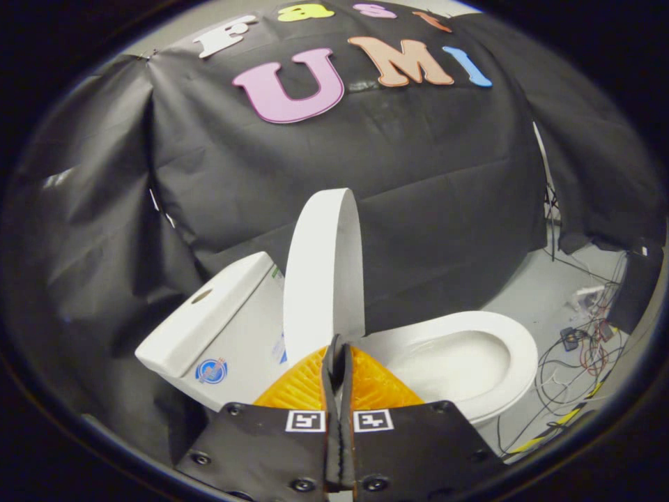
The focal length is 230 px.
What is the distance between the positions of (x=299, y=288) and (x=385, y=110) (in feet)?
2.102

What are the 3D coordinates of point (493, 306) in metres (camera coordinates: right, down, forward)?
(0.688, 0.269, 0.787)

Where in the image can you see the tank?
(219, 314)

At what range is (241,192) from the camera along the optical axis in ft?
1.948

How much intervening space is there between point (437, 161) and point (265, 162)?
493mm

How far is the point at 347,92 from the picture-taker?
1.625 feet

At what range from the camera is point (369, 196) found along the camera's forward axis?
24.20 inches

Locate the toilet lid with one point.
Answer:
(322,272)

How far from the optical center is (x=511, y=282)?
0.845m

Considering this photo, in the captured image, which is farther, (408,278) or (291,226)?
(408,278)

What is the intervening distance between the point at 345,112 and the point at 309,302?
2.021 ft

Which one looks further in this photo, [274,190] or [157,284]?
[274,190]

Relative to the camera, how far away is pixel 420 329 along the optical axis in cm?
41.1

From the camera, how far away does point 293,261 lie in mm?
150

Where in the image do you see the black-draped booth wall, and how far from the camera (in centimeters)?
(421, 174), 59.6 centimeters

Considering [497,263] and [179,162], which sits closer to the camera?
[179,162]

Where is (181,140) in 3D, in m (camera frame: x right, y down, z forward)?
(-0.475, -0.397, 0.505)

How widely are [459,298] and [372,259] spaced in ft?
1.365

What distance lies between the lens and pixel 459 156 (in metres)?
0.579

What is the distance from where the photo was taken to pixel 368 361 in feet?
0.366
